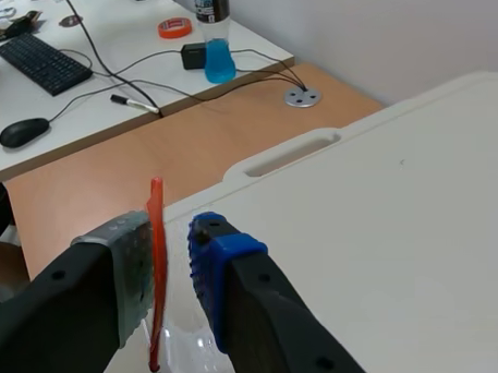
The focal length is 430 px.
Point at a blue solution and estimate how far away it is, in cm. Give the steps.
Position in the image: (220, 68)
Edge pixels: (220, 38), (220, 83)
Apparent size = 83 - 38 = 45 px
True size: about 9.1 cm
Depth = focal length * true size / apparent size = 430 * 9.1 / 45 = 87.0 cm
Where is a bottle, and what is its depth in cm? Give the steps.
Position in the image: (213, 9)
Edge pixels: (200, 26), (229, 23)
Apparent size = sqrt((229 - 200)^2 + (26 - 23)^2) = 29 px
True size: about 6.0 cm
Depth = focal length * true size / apparent size = 430 * 6.0 / 29 = 89.0 cm
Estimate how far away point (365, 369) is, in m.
0.263
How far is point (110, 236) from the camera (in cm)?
10.1
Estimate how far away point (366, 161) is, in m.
0.389
